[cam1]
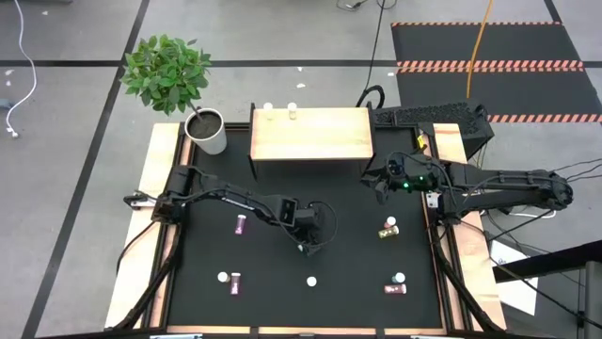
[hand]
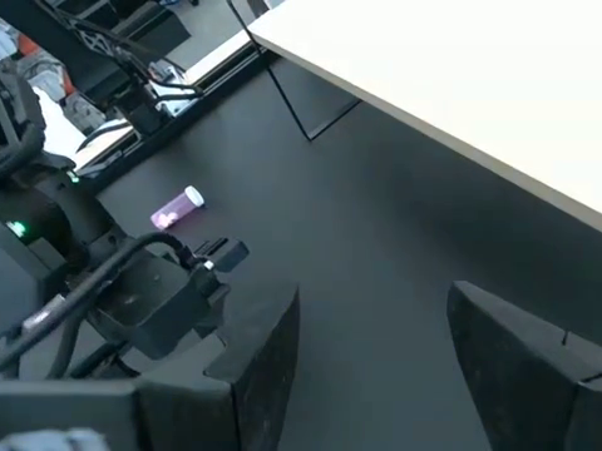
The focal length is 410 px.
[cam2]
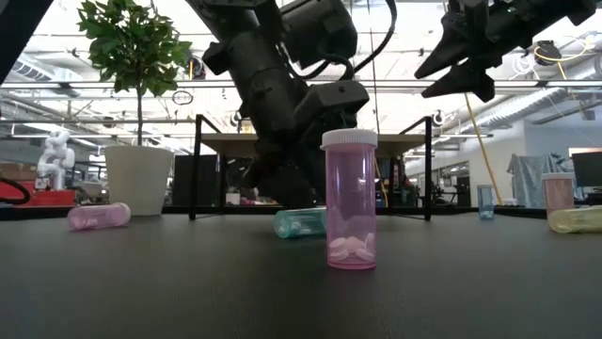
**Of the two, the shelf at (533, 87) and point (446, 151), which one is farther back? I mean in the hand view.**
Out of the shelf at (533, 87) and point (446, 151), the one further from the camera is point (446, 151).

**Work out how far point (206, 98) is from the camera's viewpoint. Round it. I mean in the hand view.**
The depth at point (206, 98) is 26 in.

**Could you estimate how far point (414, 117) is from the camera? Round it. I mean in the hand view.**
The estimated depth of point (414, 117) from the camera is 9 in.

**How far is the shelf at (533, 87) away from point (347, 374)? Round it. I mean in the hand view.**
Going straight from the shelf at (533, 87) to point (347, 374) covers 9 in.

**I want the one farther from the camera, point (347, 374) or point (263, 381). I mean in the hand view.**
Of point (347, 374) and point (263, 381), the camera is farther from point (347, 374).

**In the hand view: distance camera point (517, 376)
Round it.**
Seen from the camera, point (517, 376) lies at a depth of 3 in.

